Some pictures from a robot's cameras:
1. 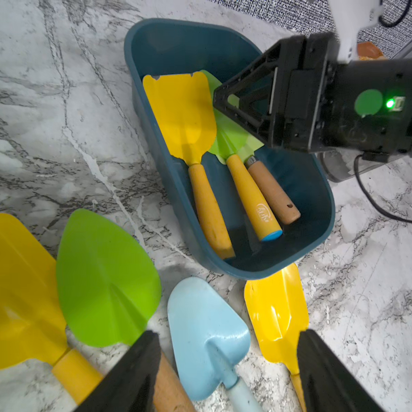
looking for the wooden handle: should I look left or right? Right.
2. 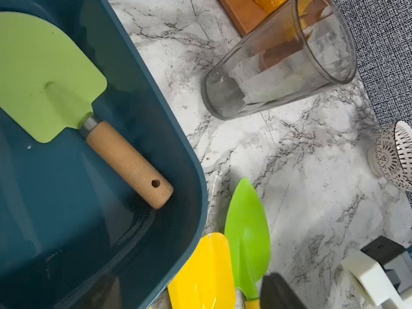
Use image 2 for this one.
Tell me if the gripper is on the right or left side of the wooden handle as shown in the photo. Right.
